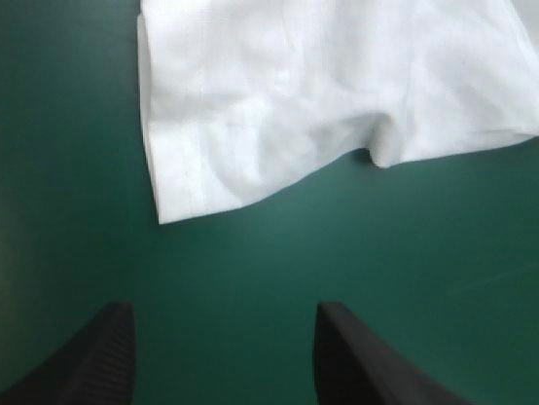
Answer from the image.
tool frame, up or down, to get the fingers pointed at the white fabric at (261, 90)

It's up.

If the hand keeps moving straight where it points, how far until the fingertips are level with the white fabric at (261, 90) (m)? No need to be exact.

Around 0.10 metres to go.

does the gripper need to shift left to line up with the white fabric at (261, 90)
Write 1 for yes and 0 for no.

0

